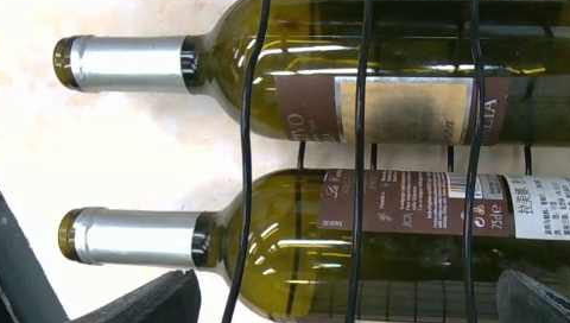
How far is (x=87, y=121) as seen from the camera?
344 millimetres

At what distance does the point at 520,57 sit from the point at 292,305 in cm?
14.8

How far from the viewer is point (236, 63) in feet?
0.807

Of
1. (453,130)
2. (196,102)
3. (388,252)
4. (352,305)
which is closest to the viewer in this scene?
(352,305)

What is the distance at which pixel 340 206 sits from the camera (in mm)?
217

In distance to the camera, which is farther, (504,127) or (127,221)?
(127,221)

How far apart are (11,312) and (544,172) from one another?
0.332m

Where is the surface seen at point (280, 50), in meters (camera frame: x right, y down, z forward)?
(-0.001, -0.049, 0.237)

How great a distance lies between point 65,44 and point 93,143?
0.257 ft

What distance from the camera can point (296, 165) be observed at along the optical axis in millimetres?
305

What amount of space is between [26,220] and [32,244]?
15 millimetres

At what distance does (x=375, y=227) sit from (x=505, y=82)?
0.085m

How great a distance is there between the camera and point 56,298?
327 mm

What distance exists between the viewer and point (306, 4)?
242 millimetres

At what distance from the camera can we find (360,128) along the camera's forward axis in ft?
0.754

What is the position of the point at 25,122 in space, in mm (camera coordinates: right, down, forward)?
(-163, -23, 354)

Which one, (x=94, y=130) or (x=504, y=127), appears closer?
(x=504, y=127)

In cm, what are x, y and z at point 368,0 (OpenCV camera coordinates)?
(3.8, -7.1, 23.2)

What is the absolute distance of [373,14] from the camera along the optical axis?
0.233m

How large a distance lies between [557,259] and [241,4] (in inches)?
7.21

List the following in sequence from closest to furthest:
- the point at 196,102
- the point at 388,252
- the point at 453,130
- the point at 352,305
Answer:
1. the point at 352,305
2. the point at 388,252
3. the point at 453,130
4. the point at 196,102

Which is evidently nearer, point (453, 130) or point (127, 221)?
point (453, 130)

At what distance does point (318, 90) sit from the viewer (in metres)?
0.232
